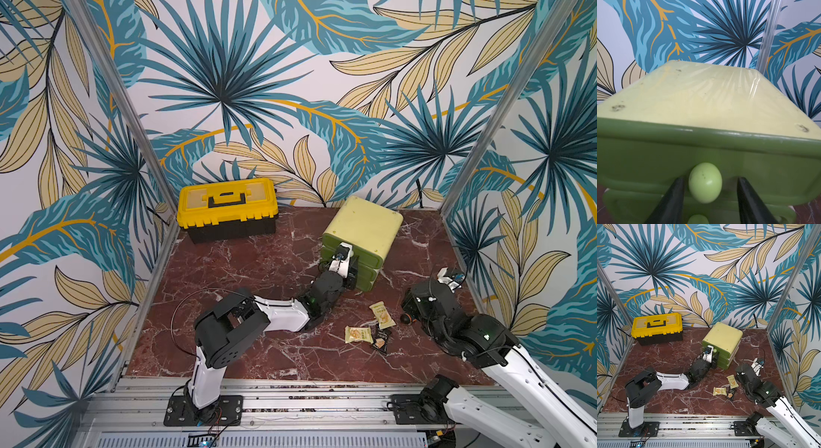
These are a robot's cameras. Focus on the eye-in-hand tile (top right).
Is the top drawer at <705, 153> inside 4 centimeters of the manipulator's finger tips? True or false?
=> true
